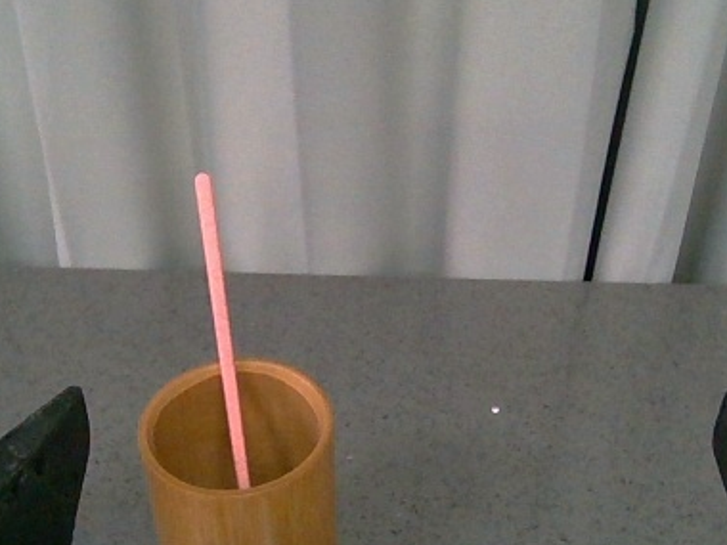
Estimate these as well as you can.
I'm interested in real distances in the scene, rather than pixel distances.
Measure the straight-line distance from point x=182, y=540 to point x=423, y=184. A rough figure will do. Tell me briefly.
It comes to 40 centimeters.
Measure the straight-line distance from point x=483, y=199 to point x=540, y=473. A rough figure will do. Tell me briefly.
It comes to 24 centimeters.
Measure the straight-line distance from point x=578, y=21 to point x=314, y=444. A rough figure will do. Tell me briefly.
It comes to 36 centimeters.
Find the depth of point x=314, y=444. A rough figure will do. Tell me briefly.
Somewhere near 34 centimeters.
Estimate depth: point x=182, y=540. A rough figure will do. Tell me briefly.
31 centimeters from the camera.
